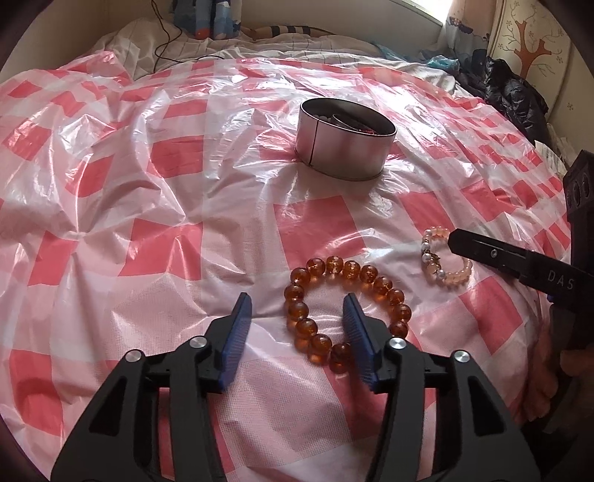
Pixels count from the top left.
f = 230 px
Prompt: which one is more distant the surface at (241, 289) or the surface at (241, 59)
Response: the surface at (241, 59)

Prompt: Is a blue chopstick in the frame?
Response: no

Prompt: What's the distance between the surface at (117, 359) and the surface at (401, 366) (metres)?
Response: approx. 0.123 m

